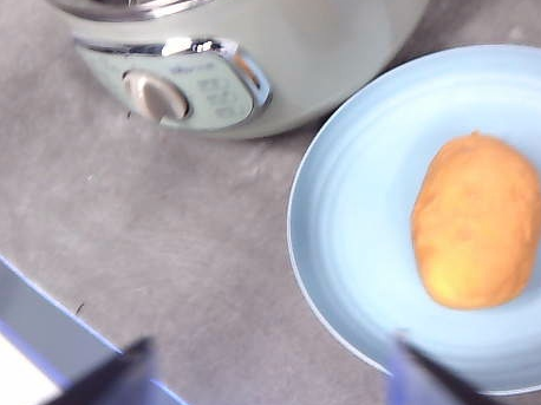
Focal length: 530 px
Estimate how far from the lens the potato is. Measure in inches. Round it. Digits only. 10
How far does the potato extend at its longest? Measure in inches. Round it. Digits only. 3
